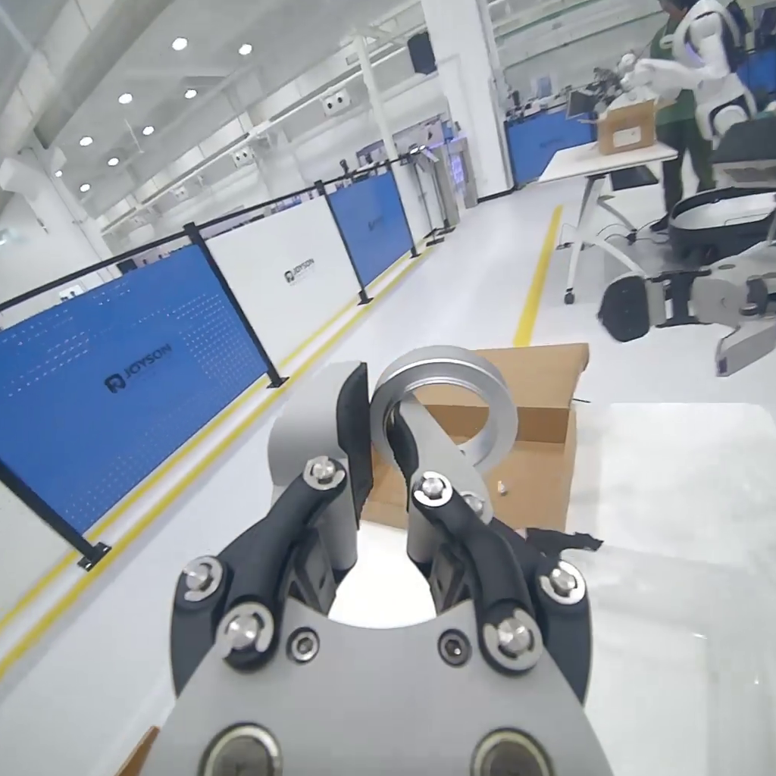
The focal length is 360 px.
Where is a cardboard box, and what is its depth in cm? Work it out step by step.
Location: (625, 126)
Endpoints: (598, 134), (655, 122)
Span in the image = sqrt((655 - 598)**2 + (134 - 122)**2) = 58 px
Real span ~ 21.0 cm
Depth = focal length * real span / span in the image = 360 * 21.0 / 58 = 130.3 cm
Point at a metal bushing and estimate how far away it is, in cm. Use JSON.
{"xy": [430, 366], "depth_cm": 12.6}
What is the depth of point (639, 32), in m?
3.476
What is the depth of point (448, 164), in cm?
415.1
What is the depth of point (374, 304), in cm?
324.0
